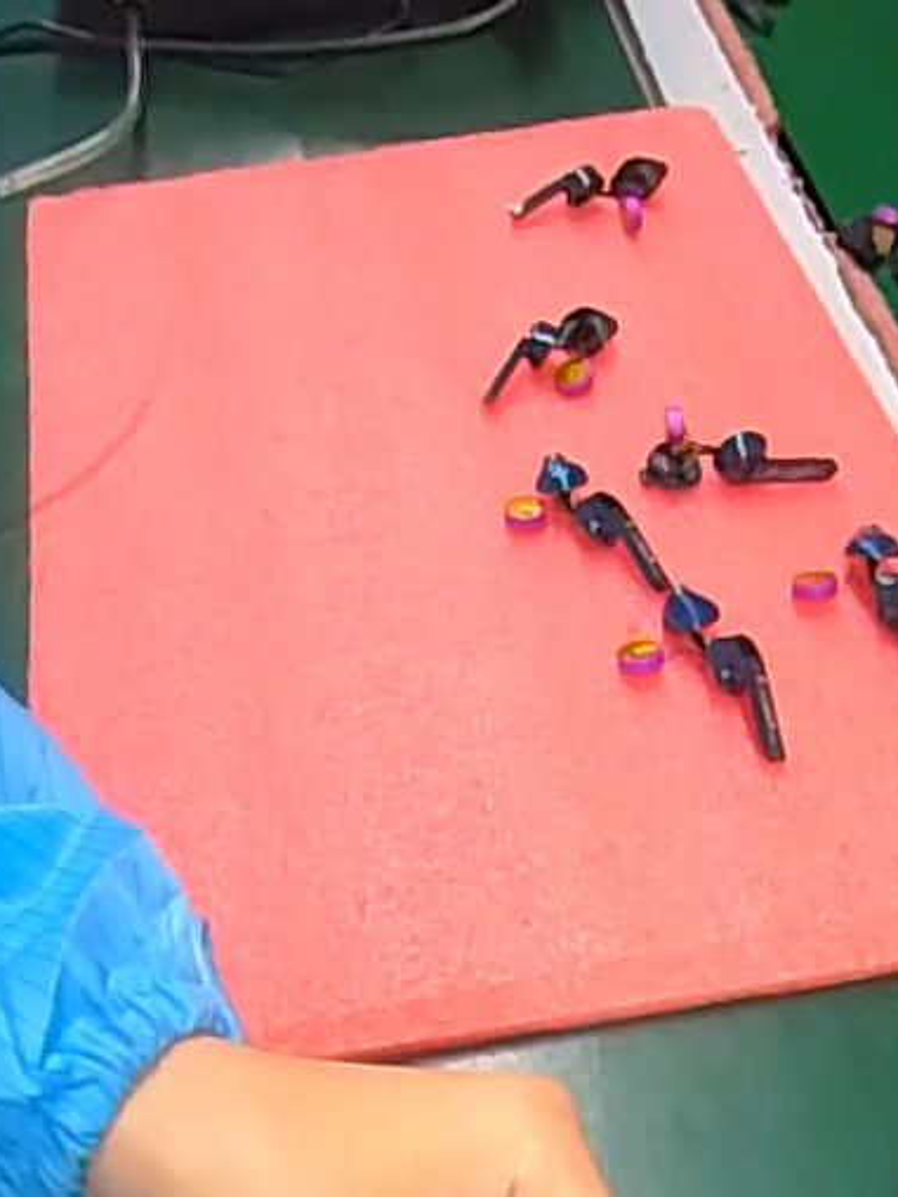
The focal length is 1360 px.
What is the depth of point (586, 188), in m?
0.479
